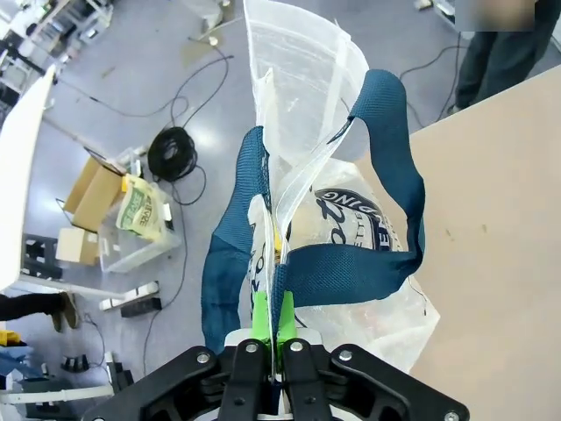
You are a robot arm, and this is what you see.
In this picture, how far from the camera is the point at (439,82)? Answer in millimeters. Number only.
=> 1406
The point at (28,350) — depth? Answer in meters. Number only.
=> 2.093
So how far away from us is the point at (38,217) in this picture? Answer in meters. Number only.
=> 2.516
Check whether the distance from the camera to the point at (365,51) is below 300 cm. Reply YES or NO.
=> YES
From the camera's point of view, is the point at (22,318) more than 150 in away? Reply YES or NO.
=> NO
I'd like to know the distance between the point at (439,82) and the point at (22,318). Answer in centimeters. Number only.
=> 403.2
